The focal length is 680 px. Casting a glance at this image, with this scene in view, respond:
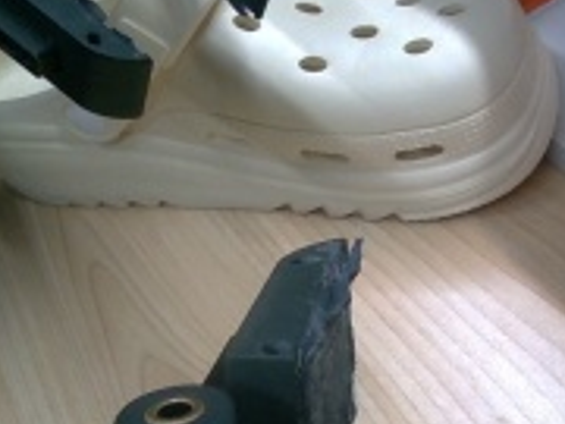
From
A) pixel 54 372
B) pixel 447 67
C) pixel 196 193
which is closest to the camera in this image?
pixel 447 67

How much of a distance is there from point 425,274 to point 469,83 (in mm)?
70

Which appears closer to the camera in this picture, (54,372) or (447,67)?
(447,67)

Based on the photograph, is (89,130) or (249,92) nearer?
(249,92)

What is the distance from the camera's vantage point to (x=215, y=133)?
0.868 ft

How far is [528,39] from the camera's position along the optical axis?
0.230 meters

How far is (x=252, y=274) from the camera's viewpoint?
10.64 inches

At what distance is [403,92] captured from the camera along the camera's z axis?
0.741 ft

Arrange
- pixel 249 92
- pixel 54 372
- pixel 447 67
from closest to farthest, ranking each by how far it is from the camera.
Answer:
1. pixel 447 67
2. pixel 249 92
3. pixel 54 372

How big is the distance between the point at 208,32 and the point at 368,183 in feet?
0.245

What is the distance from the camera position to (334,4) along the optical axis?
0.247m

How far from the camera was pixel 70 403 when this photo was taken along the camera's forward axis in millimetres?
259

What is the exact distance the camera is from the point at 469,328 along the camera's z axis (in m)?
0.223

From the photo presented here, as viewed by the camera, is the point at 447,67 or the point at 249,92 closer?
the point at 447,67

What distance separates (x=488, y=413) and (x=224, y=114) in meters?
0.138

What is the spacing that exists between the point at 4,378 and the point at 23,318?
0.027m

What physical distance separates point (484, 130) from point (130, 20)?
12.5 cm

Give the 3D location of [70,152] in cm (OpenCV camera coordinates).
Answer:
(-8.3, -2.3, 30.1)

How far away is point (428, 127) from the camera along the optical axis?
229 mm

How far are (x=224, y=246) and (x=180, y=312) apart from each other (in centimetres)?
3.3

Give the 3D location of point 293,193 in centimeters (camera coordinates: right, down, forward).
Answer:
(0.5, -0.7, 27.4)

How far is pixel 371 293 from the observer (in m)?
0.246

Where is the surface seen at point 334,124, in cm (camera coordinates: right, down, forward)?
(1.8, -3.0, 23.7)
